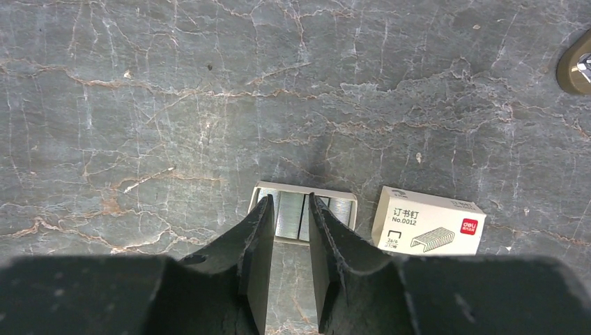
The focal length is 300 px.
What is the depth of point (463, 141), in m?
0.169
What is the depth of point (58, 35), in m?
0.161
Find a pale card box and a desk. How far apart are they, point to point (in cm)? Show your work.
Pale card box: at (428, 229), depth ~ 16.1 cm
Desk: at (140, 105), depth ~ 16.7 cm
Gap in the image plane ~ 17.2 cm
Depth gap = 16.7 - 16.1 = 0.6 cm
Straight-line distance = sqrt(gap in the image plane**2 + depth gap**2) = sqrt(17.2**2 + 0.6**2) = 17.2 cm
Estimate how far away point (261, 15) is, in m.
0.158
